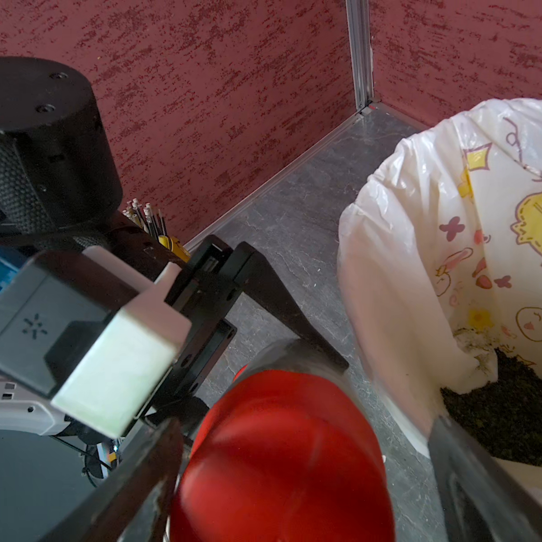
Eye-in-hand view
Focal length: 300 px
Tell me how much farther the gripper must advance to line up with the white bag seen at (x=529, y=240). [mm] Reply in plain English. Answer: The remaining forward travel before the fingers are even with the white bag seen at (x=529, y=240) is 189 millimeters.
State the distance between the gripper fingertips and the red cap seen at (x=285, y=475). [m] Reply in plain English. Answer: Measured at the fingertips, my distance to the red cap seen at (x=285, y=475) is 0.021 meters.
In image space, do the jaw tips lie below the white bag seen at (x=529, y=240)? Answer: Yes.
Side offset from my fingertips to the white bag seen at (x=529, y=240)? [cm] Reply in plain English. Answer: I need to move sideways to line up with the white bag seen at (x=529, y=240), and the move is 19.8 centimeters right.
